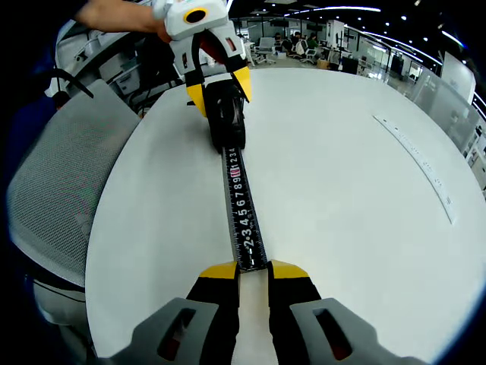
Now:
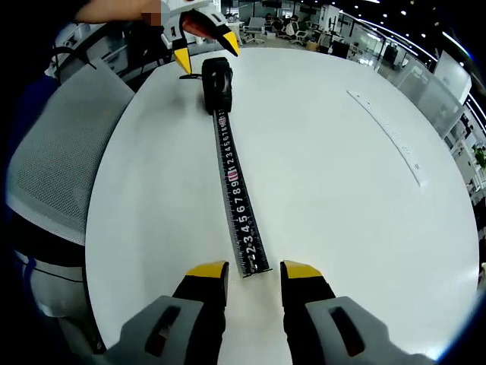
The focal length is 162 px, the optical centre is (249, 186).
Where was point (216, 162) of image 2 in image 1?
[225, 219]
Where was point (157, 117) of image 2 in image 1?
[160, 151]
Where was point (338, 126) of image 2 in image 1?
[368, 161]
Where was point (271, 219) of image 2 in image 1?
hidden
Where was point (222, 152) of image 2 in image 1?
[232, 207]
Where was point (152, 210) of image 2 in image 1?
[150, 270]
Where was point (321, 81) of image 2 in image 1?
[342, 103]
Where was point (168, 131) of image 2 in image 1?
[170, 170]
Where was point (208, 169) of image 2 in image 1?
[215, 228]
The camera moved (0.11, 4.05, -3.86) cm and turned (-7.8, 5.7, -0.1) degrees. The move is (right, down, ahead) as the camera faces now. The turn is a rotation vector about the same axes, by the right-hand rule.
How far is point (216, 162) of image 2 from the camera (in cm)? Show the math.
Same point in image 1: (225, 219)
Lens distortion: small
Corrected for the turn = (225, 219) rotated by (7.8, -5.7, 0.1) degrees = (209, 197)
Disparity in y = 197 - 162 = 35 px
Pixels from centre = 197 - 186 = 11 px
Depth = (focal length * move down - pixels from centre * move ahead) / disparity = (162 * 4.05 - 11 * (-3.86)) / 35 = (656.1 - (-42.46)) / 35 = 698.56 / 35 = 20.0 cm
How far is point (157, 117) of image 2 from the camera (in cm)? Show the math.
Same point in image 1: (160, 151)
Lens distortion: too large to triangulate
Depth ~ 25.3 cm
